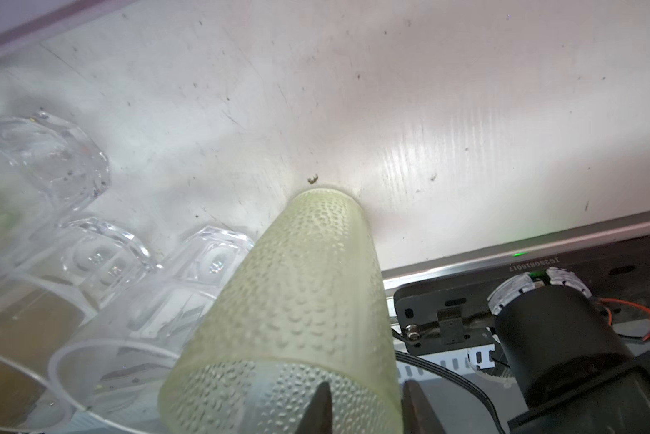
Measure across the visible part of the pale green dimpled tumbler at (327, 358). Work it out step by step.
Physical size ≈ 6.9 cm
Opposite edges: (222, 290), (400, 405)
Size in pixels = sqrt((400 - 222)^2 + (405 - 290)^2) = 212 px
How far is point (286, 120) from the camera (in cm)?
15.2
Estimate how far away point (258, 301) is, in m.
0.088
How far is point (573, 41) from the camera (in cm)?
13.2
